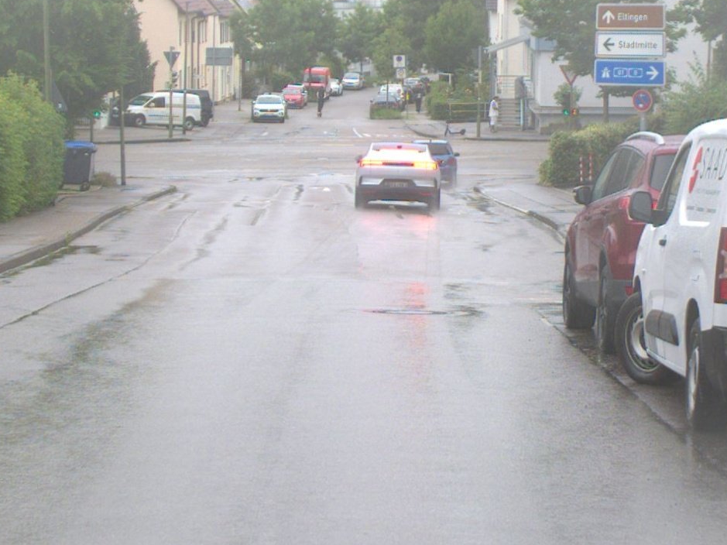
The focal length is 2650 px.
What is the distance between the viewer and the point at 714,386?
15139 millimetres

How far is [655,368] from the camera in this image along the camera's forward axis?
701 inches

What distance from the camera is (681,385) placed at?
47.4 feet

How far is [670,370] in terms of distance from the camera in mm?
17755

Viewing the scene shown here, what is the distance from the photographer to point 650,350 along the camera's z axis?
58.4 ft

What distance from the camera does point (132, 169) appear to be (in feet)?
259

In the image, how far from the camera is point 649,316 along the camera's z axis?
17.8m

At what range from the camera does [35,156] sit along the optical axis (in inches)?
1860
